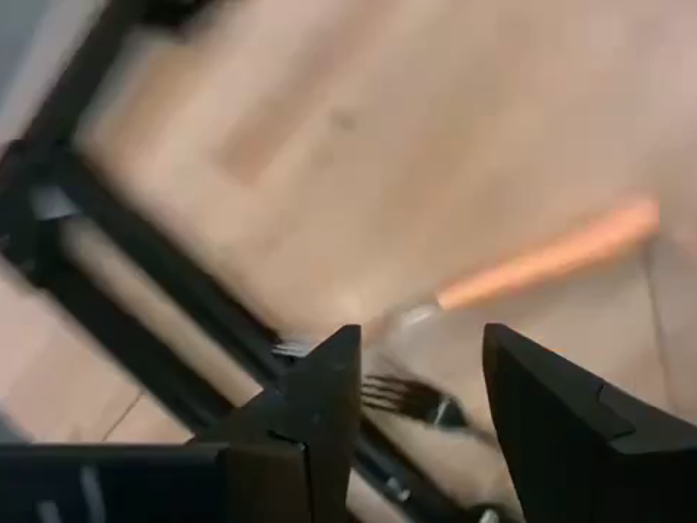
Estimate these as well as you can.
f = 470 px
The direct distance between point (x=44, y=125) and the black fork at (x=402, y=395) works out to 0.249 m.
Measured from the camera, point (x=392, y=343) is 0.258 m away.
The vector from point (x=176, y=246) to point (x=196, y=406) has a length of 0.094 m.
The camera depth at point (x=445, y=365) is 0.253 m.
For point (x=176, y=246) versus point (x=598, y=343), the deeper object is point (x=176, y=246).
Point (x=196, y=406) sits 0.280 m from the camera.
The black fork at (x=402, y=395) is at a depth of 0.261 m.
Point (x=182, y=166) is at a depth of 0.269 m.
